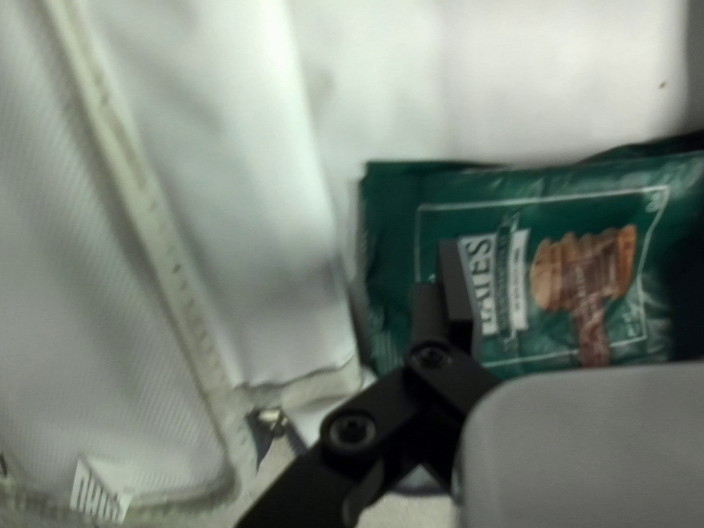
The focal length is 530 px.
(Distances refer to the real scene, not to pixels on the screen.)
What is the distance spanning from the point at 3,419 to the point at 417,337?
174mm

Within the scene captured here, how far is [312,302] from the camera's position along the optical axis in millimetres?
164

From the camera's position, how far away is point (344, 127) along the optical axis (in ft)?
0.560

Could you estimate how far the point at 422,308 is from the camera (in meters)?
0.126

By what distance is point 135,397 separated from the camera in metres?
0.179

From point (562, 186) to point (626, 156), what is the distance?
2.5 cm

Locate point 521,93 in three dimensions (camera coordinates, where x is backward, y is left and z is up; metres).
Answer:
(-0.166, -0.054, 0.054)

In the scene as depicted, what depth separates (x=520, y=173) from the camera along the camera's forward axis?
0.543ft

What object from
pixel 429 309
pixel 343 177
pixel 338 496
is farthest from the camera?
pixel 343 177

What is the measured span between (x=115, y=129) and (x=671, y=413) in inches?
5.48

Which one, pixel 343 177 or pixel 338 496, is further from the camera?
pixel 343 177

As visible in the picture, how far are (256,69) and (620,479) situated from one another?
0.384 ft

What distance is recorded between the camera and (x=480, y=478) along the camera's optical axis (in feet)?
0.222

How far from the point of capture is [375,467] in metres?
0.096

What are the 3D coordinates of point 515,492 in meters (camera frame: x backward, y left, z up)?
(-0.065, -0.020, -0.029)

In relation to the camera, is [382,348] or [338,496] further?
[382,348]

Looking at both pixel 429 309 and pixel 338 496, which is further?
pixel 429 309

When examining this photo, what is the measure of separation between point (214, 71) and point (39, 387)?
129 millimetres

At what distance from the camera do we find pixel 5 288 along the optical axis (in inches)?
6.56

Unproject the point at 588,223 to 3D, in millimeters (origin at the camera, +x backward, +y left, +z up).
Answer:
(-172, -79, 14)

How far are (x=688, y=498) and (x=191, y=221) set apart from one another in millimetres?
131

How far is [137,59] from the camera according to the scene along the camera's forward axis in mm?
135

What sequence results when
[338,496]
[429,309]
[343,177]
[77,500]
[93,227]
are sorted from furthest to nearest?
1. [77,500]
2. [343,177]
3. [93,227]
4. [429,309]
5. [338,496]
